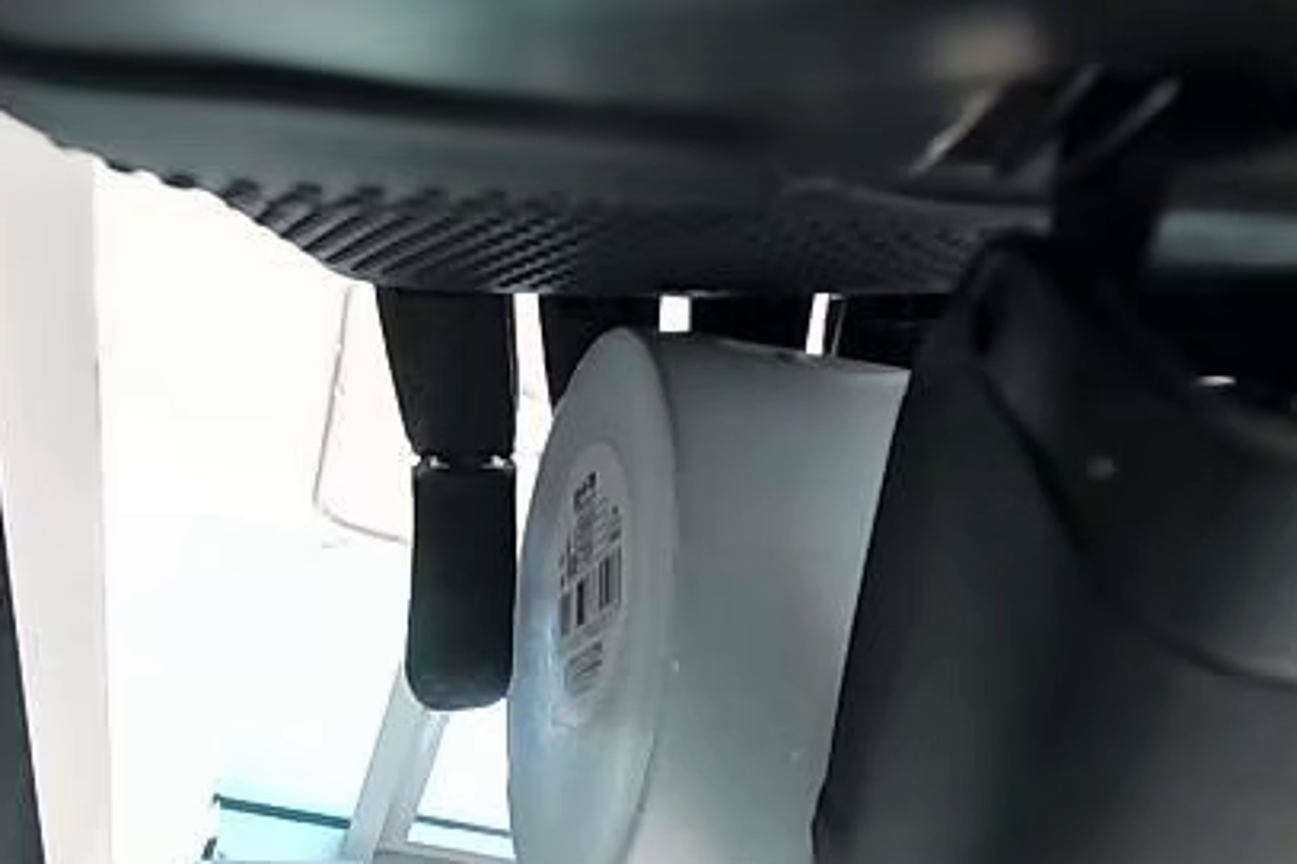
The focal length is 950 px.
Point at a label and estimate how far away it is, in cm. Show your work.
Position in the image: (597, 508)
Edge pixels: (584, 716), (595, 448)
Size in pixels = sqrt((595 - 584)**2 + (716 - 448)**2) = 268 px
Real size ~ 3.0 cm
Depth = focal length * real size / size in pixels = 950 * 3.0 / 268 = 10.6 cm
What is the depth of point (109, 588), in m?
0.444
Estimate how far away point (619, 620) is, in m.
0.093
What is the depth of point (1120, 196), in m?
0.048
